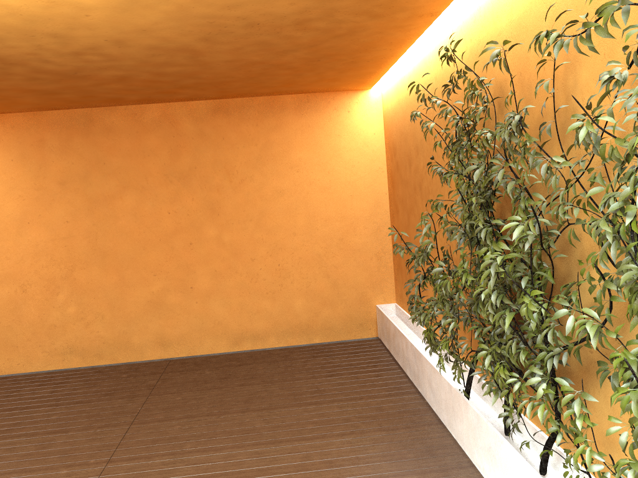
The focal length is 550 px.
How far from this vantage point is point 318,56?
15.6ft

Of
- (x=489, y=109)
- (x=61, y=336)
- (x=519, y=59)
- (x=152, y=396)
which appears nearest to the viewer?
(x=519, y=59)

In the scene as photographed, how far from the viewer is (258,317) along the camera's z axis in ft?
21.9

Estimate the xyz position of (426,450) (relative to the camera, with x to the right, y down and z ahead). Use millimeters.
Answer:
(741, 1458, 3809)

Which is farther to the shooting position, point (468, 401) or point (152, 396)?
point (152, 396)

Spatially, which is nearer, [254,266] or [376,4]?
[376,4]

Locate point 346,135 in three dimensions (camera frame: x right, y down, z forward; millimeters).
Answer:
(323, -1229, 6586)

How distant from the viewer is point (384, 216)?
670 centimetres

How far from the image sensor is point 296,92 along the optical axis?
638 cm

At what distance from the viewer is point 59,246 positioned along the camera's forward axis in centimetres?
641

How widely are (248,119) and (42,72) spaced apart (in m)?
2.41

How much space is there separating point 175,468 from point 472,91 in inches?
124

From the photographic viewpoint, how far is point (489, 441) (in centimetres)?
326

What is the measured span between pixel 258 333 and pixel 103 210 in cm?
232

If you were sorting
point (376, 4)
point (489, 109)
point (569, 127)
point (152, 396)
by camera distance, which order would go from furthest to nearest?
1. point (152, 396)
2. point (376, 4)
3. point (489, 109)
4. point (569, 127)

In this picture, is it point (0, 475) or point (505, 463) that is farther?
point (0, 475)

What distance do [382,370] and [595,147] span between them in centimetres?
383

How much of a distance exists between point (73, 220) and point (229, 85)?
97.0 inches

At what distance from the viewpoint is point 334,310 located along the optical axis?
674cm

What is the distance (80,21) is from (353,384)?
12.2 feet

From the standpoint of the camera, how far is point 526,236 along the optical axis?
2269mm

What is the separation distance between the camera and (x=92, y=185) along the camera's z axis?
6.39m

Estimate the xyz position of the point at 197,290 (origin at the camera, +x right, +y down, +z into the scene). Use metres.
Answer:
(-1.45, 0.62, 6.59)
